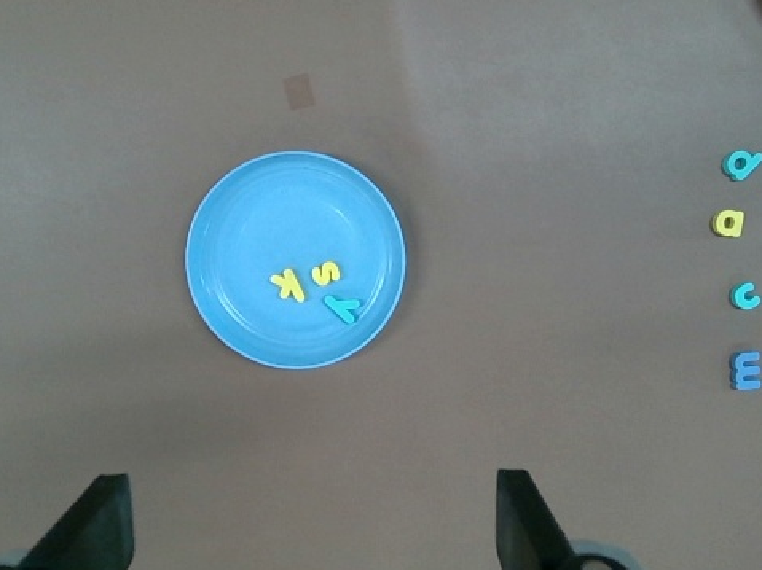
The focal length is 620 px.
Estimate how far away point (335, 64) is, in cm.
56.2
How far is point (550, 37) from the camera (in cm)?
56.0
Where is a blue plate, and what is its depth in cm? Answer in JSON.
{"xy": [289, 212], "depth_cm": 56.9}
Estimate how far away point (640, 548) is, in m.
0.607
